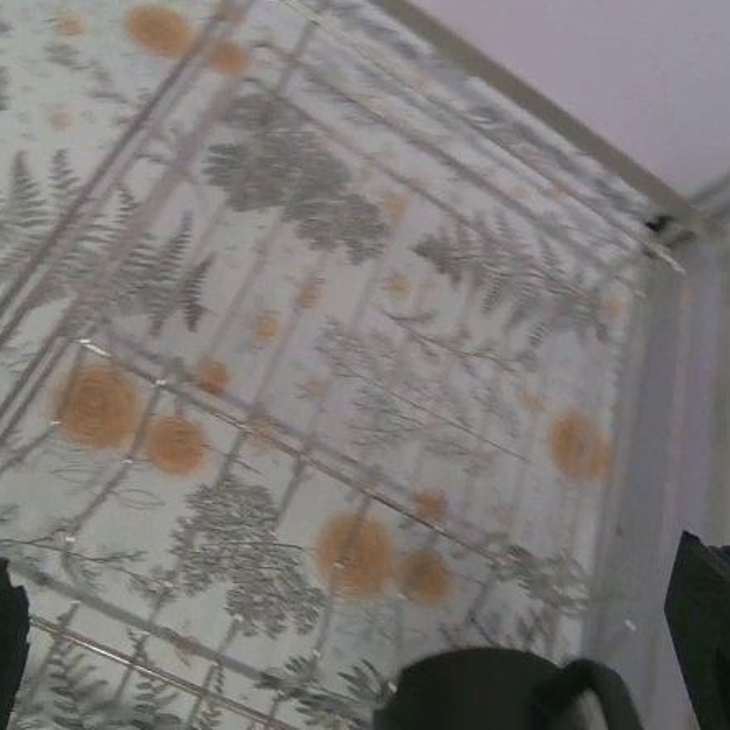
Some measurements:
Best lateral move for the gripper to line up with the dish rack at 294,374: left.
Left/right direction to push the dish rack at 294,374 to the black mug: right.
Pushing the black mug to the dish rack at 294,374 moves it, in depth from the camera, farther
